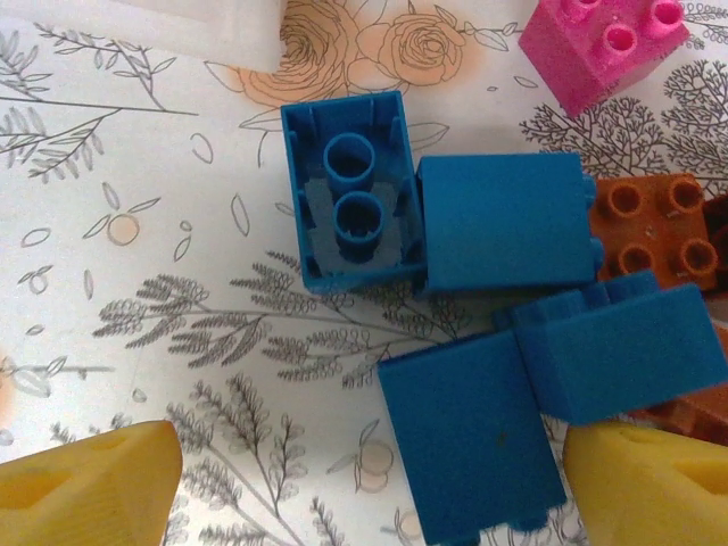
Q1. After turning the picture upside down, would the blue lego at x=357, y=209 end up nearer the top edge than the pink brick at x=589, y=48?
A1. yes

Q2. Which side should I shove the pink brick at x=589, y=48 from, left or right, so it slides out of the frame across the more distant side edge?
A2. right

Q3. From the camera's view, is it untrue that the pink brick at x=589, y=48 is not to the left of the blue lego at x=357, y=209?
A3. no

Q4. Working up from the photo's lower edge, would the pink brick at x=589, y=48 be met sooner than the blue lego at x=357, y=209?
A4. no

